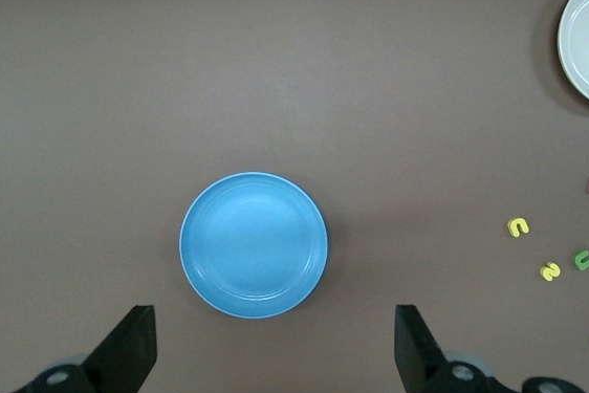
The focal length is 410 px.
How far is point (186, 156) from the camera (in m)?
0.56
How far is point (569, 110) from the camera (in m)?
0.57
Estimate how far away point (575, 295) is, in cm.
57.6
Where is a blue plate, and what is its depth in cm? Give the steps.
Location: (253, 234)
Opposite edges: (179, 245), (327, 245)
Size in pixels = 327 - 179 = 148 px
Actual size ~ 19.9 cm
Depth = focal length * actual size / size in pixels = 410 * 19.9 / 148 = 55.1 cm
